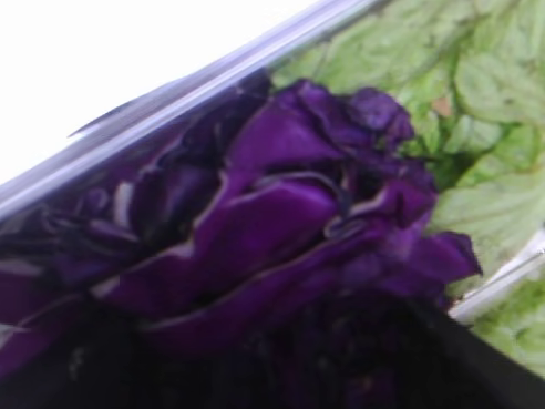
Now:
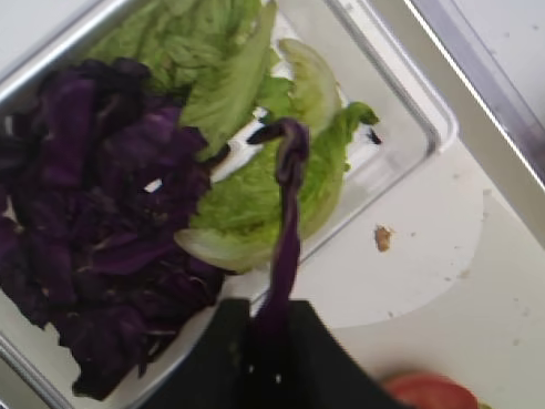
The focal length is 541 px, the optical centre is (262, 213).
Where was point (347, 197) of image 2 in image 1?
out of view
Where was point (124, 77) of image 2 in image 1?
[366, 123]
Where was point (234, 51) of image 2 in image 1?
out of view
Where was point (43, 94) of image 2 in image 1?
[207, 141]
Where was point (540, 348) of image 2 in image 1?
out of view
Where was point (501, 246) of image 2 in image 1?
out of view
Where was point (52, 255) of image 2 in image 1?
out of view
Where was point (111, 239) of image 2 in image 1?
out of view
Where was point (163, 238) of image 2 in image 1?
out of view
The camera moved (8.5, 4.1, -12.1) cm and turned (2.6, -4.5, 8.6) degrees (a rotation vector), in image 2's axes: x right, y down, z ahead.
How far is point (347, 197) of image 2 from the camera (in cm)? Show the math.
Same point in image 1: out of view, so can't triangulate
Estimated depth ≈ 26.8 cm
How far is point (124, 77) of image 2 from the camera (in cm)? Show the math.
Same point in image 1: (366, 123)
Lens distortion: small
With the camera's turn undone = (366, 123) rotated by (-2.6, 4.5, -8.6) degrees = (397, 129)
Parallax in x = 397 - 124 = 273 px
Pixels from centre = 397 - 262 = 135 px
Depth = (focal length × move right - pixels from centre × move ahead) / parallax = (541 × 8.5 - 135 × (-12.1)) / 273 = (4598.5 - (-1633.5)) / 273 = 6232 / 273 = 22.8 cm
